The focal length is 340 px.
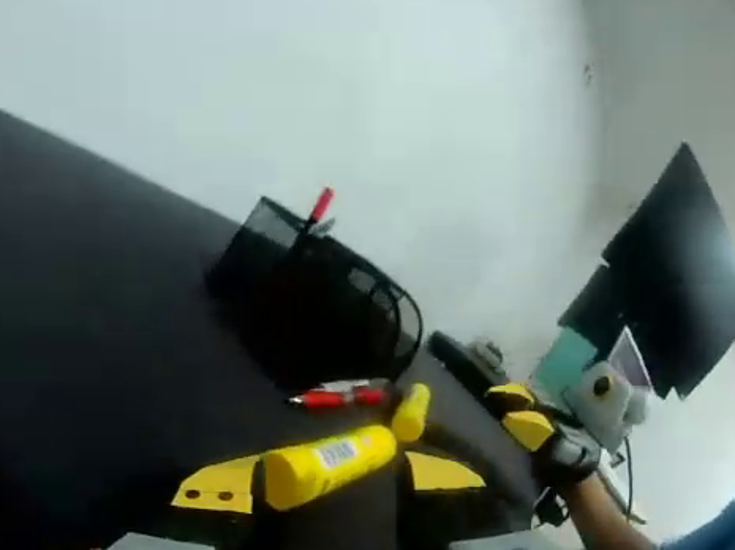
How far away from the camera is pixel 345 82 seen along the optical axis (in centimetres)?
59.1

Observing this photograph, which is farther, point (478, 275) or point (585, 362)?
point (478, 275)

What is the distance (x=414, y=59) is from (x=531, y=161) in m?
0.774

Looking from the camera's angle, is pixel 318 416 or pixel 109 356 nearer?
pixel 109 356

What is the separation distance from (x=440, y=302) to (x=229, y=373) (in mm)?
1189

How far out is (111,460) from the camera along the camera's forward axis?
0.081m

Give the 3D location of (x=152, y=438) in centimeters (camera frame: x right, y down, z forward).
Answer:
(-9.0, 6.7, 10.6)

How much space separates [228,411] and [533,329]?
2.601 metres

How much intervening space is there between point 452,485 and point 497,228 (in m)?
1.326

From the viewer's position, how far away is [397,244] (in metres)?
0.962

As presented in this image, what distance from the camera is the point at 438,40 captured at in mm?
650

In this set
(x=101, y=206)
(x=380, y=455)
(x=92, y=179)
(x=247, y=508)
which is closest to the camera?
(x=247, y=508)

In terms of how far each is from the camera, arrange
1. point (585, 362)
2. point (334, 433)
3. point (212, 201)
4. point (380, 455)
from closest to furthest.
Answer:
point (380, 455) → point (334, 433) → point (212, 201) → point (585, 362)

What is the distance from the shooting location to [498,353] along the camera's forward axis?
1925 millimetres

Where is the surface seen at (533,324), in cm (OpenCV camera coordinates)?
(128.0, 34.8, 232.5)

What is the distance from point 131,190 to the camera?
1.154 ft

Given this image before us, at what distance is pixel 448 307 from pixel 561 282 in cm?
147.8

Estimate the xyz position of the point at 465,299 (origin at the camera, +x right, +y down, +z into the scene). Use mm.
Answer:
(438, 102, 1449)

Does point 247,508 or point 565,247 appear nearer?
point 247,508

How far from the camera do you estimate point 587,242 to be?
7.366 feet

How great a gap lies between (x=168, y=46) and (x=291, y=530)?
1.928 ft

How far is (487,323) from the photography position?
178.6cm

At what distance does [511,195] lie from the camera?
4.001 ft
